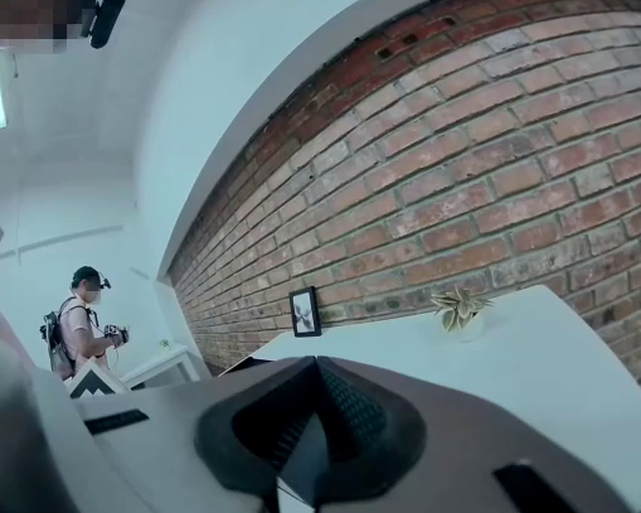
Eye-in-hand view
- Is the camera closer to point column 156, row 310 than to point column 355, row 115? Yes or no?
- No.
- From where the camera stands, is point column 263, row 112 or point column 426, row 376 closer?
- Point column 426, row 376.
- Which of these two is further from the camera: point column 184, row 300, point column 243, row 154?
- Point column 184, row 300.
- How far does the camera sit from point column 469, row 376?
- 17.8 cm.
